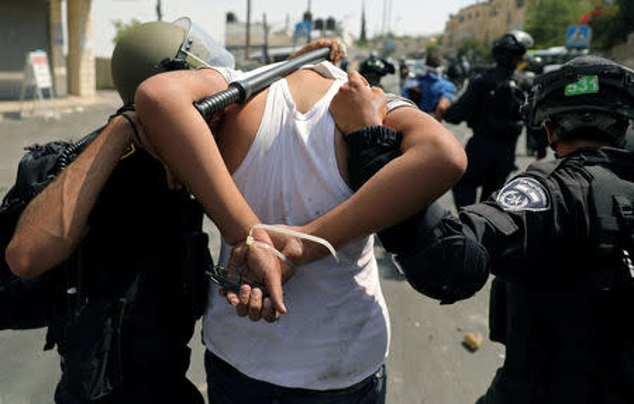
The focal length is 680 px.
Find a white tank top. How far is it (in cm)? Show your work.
Pixel: (317, 289)
Endpoints: (283, 80), (312, 387)
Apparent span = sqrt((312 - 283)**2 + (387 - 80)**2) = 308 px
Physical span ~ 65.0 cm
Distance = focal length * physical span / apparent span = 680 * 65.0 / 308 = 143.5 cm
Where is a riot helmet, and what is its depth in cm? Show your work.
Pixel: (162, 54)
Endpoints: (112, 65), (216, 42)
Apparent span = sqrt((216 - 112)**2 + (65 - 42)**2) = 107 px
Physical span ~ 26.3 cm
Distance = focal length * physical span / apparent span = 680 * 26.3 / 107 = 167.1 cm
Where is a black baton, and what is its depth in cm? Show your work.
Pixel: (255, 83)
Endpoints: (197, 110), (328, 48)
Apparent span = sqrt((328 - 197)**2 + (110 - 48)**2) = 145 px
Physical span ~ 29.1 cm
Distance = focal length * physical span / apparent span = 680 * 29.1 / 145 = 136.5 cm
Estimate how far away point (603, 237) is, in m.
1.522
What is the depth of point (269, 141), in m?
1.379
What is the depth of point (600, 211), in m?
1.522
